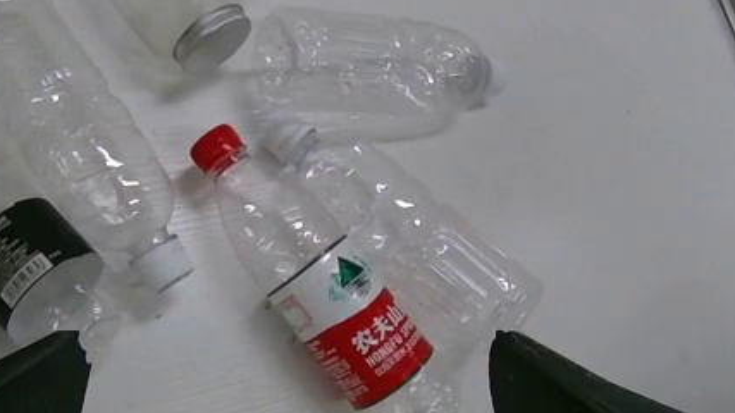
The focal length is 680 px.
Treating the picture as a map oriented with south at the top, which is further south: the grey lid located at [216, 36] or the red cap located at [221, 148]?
the grey lid
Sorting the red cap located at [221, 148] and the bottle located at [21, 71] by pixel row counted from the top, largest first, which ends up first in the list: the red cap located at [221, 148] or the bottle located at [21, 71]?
the red cap
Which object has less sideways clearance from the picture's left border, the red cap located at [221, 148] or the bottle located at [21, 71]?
the bottle
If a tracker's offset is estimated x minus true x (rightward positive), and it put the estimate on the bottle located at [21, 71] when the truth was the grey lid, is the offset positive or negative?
negative
